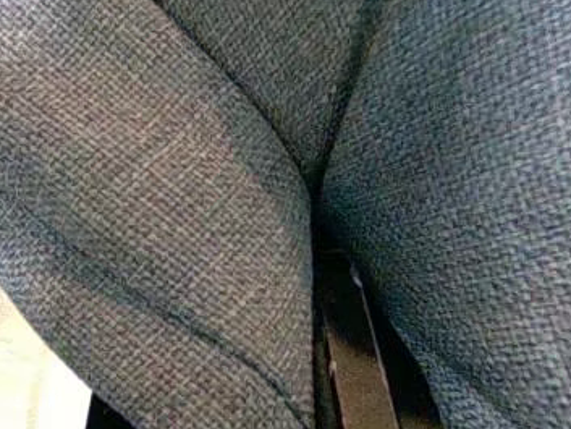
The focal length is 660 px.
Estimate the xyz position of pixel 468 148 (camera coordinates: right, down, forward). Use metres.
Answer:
(0.018, -0.007, 0.066)

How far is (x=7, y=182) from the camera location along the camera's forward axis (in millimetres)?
62

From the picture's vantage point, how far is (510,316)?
67 millimetres

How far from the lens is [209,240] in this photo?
0.07m

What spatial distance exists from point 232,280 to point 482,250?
2.5 cm

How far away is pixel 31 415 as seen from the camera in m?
0.69

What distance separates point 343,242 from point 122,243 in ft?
0.11

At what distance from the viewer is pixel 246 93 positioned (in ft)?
0.25

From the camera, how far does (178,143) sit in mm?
66

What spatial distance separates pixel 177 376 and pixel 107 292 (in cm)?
1.1

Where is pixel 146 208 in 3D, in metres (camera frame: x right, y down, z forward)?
(-0.014, -0.001, 0.063)

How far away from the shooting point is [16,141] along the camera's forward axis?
0.06 metres

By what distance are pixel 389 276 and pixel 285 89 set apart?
0.03m

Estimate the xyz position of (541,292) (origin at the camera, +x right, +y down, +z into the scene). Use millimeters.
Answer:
(23, 7, 65)

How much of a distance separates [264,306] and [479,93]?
0.096ft

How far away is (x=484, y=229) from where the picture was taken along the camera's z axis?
6.7 centimetres

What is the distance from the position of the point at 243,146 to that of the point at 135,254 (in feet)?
0.06

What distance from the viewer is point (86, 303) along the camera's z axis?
0.208ft
